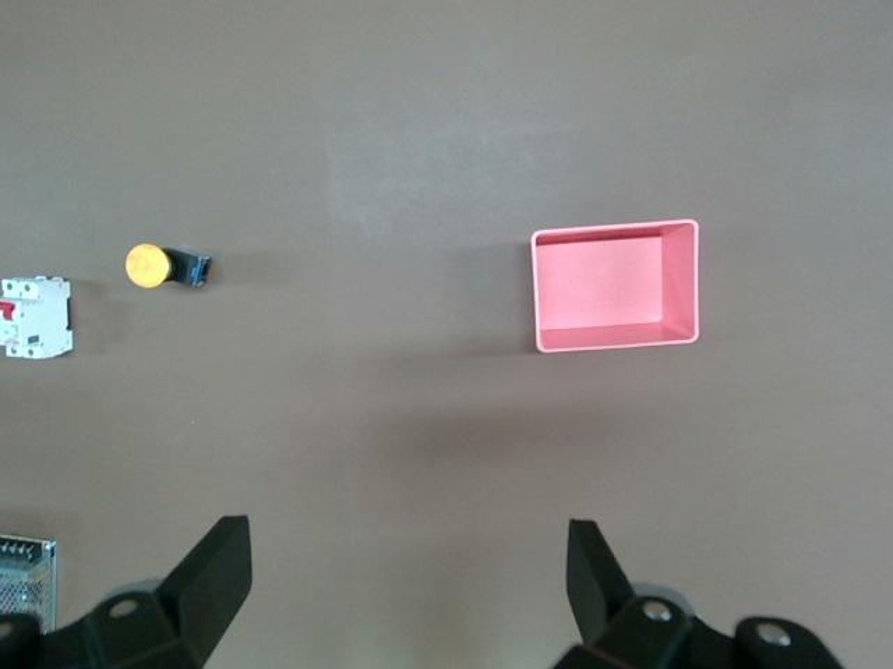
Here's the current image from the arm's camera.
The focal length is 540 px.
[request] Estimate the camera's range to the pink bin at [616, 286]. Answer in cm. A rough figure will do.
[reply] about 54 centimeters
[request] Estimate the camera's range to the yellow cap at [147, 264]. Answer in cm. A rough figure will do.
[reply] about 48 centimeters
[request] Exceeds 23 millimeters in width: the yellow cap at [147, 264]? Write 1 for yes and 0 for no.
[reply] 1
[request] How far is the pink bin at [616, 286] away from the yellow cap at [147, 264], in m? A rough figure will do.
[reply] about 0.44 meters
